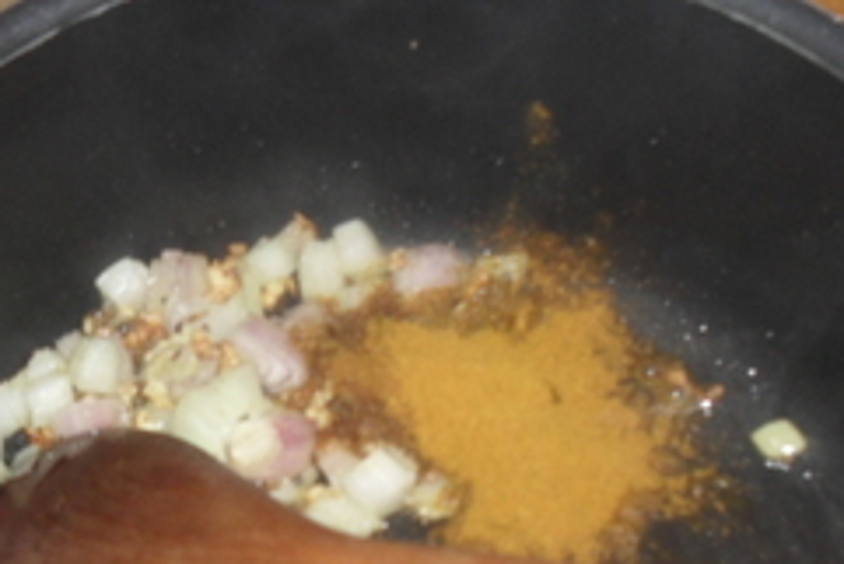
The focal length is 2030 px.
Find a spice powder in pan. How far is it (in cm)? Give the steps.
Pixel: (530, 408)
Edge pixels: (355, 313), (709, 509)
Size in the image = sqrt((709 - 355)^2 + (509 - 313)^2) = 405 px
Actual size ≈ 8.1 cm
Depth = focal length * actual size / size in the image = 2030 * 8.1 / 405 = 40.6 cm
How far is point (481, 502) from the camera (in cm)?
39.4
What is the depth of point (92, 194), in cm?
39.3
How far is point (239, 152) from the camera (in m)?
0.404
